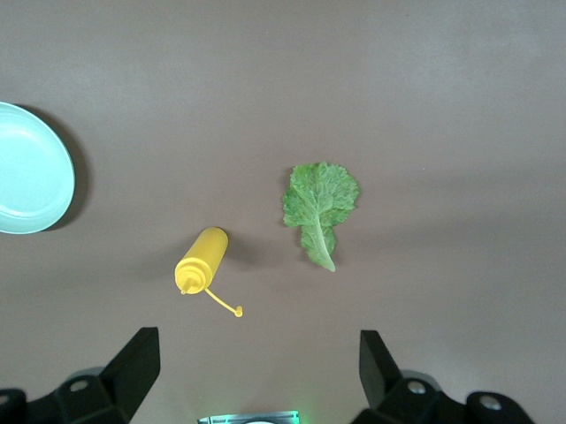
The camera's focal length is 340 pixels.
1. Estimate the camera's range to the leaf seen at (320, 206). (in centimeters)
Roughly 53 centimeters
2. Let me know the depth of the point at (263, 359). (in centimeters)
Roughly 63 centimeters
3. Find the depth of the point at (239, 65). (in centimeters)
Roughly 49 centimeters
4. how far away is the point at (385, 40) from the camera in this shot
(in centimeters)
Roughly 48 centimeters
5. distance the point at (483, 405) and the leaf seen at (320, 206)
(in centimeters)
Roughly 44 centimeters
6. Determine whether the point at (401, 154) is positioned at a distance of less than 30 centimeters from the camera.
No
